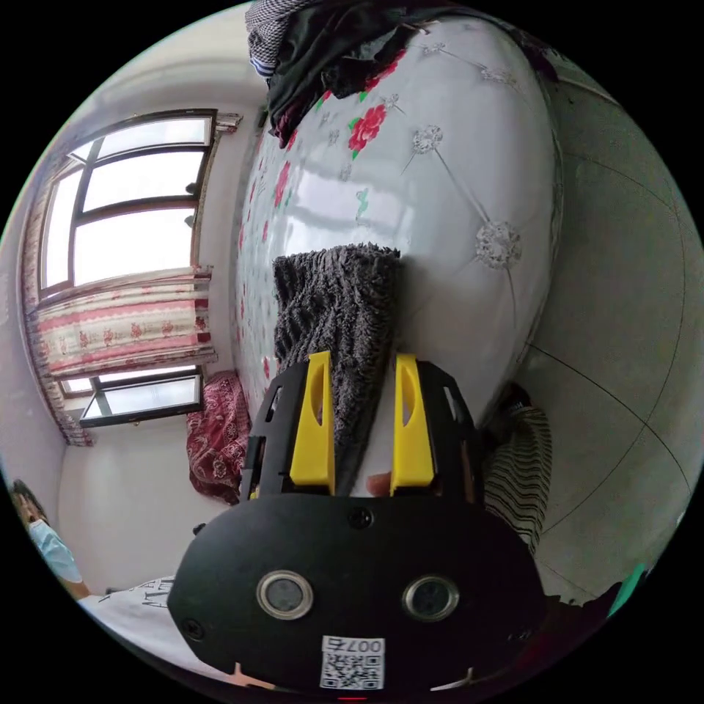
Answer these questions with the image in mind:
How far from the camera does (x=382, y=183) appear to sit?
153mm

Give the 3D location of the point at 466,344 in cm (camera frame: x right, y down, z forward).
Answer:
(7.6, -1.0, 12.5)

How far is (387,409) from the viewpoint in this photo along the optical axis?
18.6 cm

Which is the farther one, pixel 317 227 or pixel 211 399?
pixel 211 399

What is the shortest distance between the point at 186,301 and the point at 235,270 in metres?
0.517

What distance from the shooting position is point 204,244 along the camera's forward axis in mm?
1228

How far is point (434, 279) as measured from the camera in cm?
13.5

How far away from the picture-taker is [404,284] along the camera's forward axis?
0.158 m

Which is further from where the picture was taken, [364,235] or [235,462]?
[235,462]

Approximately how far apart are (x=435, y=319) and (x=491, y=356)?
0.157 feet

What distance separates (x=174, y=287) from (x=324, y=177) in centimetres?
174.9

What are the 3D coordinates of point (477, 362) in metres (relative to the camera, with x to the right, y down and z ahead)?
(0.082, 0.002, 0.121)

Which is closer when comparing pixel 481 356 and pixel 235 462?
pixel 481 356

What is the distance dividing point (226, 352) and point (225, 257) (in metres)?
0.873

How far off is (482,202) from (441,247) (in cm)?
4.4

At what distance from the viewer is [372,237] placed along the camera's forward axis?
0.585ft

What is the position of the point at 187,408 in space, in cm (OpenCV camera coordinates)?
(-142.4, 41.5, 139.4)

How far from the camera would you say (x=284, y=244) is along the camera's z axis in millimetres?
389

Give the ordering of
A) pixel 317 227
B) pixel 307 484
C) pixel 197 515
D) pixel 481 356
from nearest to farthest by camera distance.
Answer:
pixel 307 484 < pixel 481 356 < pixel 317 227 < pixel 197 515

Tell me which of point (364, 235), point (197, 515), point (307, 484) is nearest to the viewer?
point (307, 484)

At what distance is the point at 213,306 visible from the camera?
1.501 m

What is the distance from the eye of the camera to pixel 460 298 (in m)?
0.123

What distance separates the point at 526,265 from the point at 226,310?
1982 millimetres
